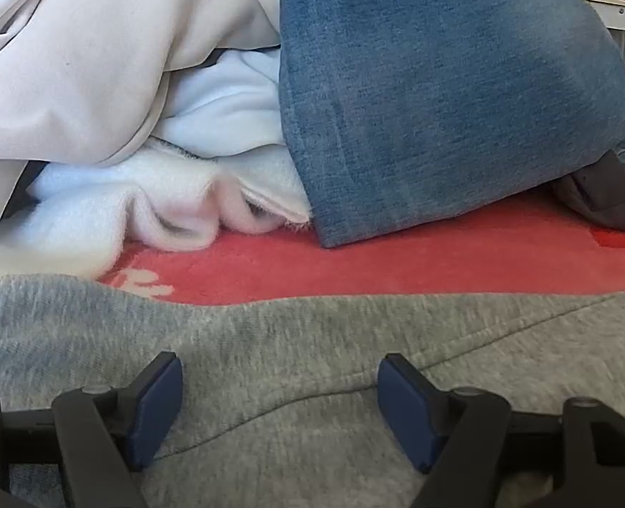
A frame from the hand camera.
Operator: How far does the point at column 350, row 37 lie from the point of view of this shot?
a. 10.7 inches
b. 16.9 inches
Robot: a
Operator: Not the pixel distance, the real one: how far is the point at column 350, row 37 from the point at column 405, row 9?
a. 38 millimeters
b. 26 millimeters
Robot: a
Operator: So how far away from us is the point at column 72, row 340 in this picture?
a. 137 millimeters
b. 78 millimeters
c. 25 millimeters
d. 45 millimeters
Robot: a
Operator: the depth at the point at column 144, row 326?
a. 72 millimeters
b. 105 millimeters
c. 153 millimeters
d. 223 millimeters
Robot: c
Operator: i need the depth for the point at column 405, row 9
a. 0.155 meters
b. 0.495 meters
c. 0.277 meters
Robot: c
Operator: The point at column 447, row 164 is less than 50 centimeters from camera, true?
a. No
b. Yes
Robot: b
